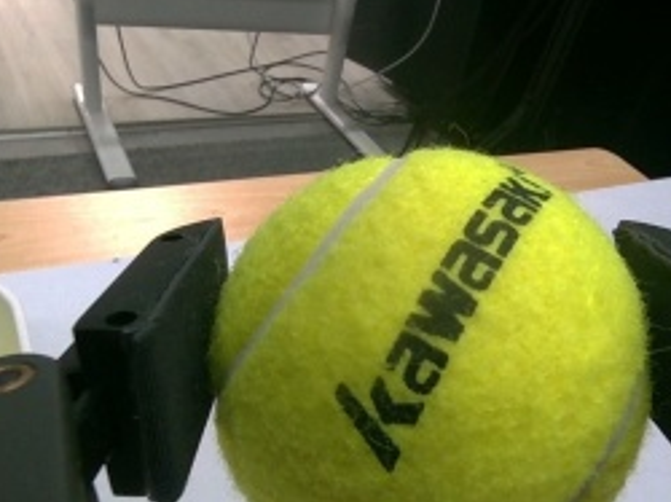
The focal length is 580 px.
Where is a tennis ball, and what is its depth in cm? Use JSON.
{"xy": [430, 336], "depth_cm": 7.5}
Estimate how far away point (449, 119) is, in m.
2.028
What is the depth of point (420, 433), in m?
0.074
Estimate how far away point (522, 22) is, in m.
1.684
